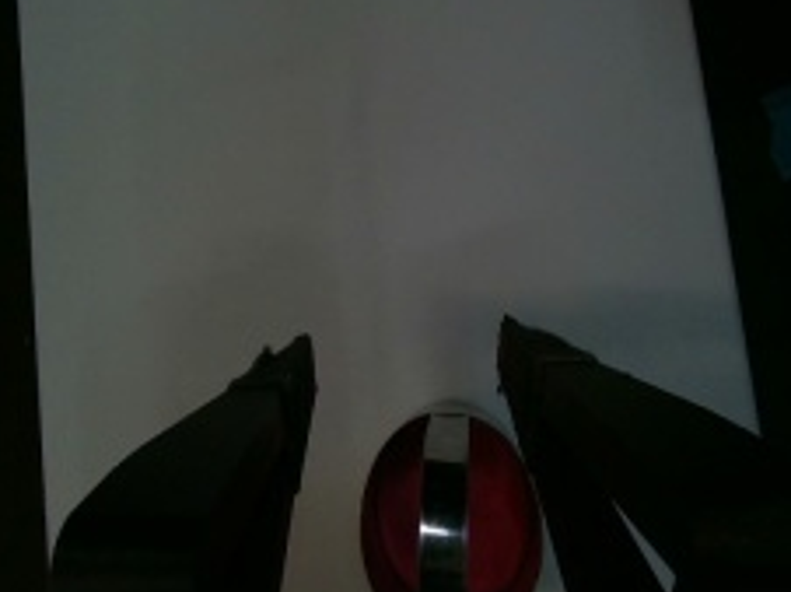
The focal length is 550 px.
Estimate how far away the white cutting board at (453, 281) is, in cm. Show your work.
Actual size ≈ 26.1 cm
Edge pixels: (37, 304), (729, 266)
Apparent size = √((729 − 37)² + (304 − 266)²) = 693 px
Depth = focal length × actual size / apparent size = 550 × 26.1 / 693 = 20.7 cm
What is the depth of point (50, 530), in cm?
21.5
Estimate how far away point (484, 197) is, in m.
0.199
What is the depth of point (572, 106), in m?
0.196
